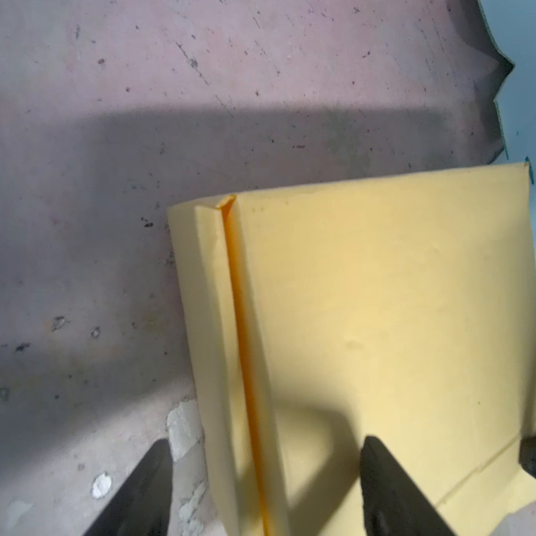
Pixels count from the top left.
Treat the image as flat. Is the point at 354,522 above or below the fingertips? below
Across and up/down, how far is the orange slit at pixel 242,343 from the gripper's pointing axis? left 0.4 centimetres; up 2.8 centimetres
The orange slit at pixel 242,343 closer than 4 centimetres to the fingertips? yes
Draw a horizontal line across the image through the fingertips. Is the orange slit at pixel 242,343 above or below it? above
